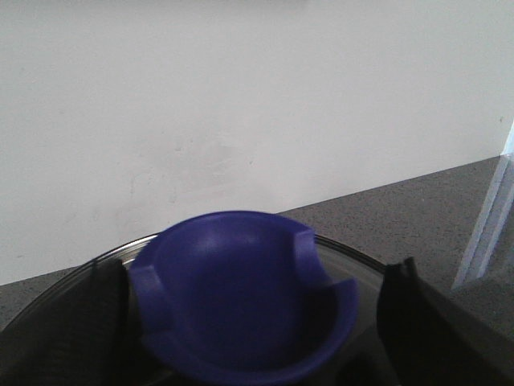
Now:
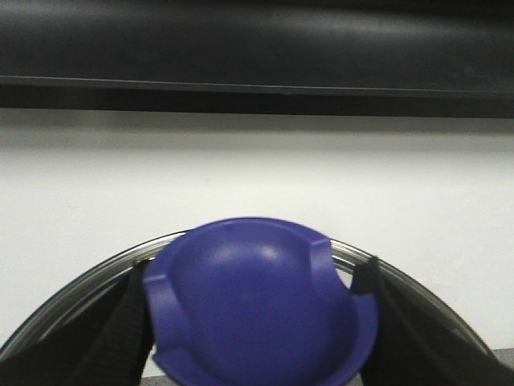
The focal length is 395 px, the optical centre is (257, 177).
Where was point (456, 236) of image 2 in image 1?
[243, 83]
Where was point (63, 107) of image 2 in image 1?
out of view
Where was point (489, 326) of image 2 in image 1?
[292, 182]
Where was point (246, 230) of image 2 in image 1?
moved
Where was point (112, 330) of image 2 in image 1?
on the gripper
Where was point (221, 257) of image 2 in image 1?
moved
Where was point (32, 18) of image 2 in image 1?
out of view
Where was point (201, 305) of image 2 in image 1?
moved
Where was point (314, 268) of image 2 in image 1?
moved
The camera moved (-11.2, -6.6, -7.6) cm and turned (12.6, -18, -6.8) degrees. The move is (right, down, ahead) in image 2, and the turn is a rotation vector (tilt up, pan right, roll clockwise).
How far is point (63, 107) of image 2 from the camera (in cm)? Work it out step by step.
Same point in image 1: out of view, so can't triangulate
Depth ≈ 29.1 cm
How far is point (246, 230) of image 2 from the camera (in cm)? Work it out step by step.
Same point in image 1: it moved, so can't triangulate
Depth ≈ 12.3 cm
